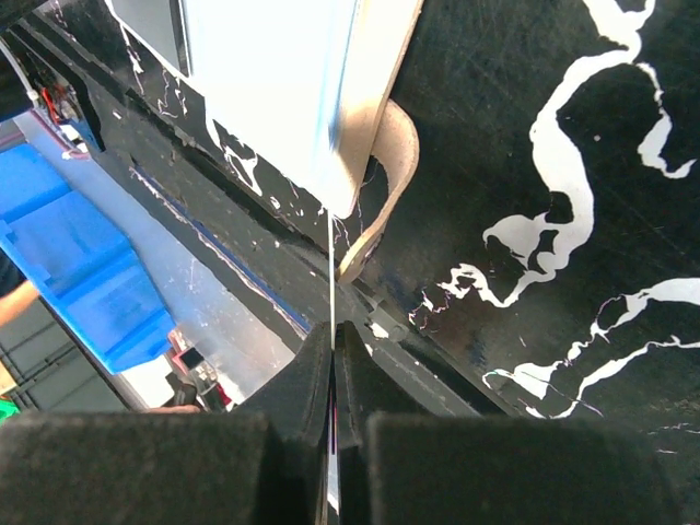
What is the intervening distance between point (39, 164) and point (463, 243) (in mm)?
684

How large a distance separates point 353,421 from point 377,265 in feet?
0.413

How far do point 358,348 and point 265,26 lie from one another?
0.327 ft

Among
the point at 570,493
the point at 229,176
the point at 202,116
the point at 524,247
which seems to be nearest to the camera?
the point at 570,493

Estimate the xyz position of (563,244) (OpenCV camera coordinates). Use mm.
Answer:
(55, -5, 124)

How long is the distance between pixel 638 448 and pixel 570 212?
3.73 inches

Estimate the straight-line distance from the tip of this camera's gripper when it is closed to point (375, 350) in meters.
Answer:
0.112

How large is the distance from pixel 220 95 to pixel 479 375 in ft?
0.501

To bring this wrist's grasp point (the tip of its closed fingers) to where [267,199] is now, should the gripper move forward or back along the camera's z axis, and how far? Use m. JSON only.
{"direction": "forward", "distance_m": 0.083}

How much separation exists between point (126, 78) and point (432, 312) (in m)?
0.219

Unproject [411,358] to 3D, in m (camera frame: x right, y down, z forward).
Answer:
(0.030, 0.047, 0.232)

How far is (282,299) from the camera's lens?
0.308 m

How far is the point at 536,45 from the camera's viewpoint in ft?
0.323

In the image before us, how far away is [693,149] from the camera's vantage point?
9.0 cm

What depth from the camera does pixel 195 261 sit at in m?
0.402

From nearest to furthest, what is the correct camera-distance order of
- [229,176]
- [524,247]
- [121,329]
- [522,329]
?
[524,247] < [522,329] < [229,176] < [121,329]

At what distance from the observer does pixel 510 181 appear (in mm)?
124

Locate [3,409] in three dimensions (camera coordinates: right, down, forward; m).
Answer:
(-1.538, 0.653, 2.043)

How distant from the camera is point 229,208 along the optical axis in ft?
0.946

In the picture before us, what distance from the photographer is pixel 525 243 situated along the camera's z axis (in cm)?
13.3

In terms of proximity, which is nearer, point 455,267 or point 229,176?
point 455,267

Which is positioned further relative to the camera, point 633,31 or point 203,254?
point 203,254

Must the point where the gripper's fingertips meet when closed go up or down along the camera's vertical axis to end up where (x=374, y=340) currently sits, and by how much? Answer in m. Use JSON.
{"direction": "down", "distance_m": 0.021}

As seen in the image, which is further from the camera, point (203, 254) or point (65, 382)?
point (65, 382)

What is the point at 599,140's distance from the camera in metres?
0.101

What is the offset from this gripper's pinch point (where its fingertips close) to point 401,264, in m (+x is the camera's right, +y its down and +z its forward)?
(0.025, -0.020, 0.035)

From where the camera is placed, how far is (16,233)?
55.7 centimetres
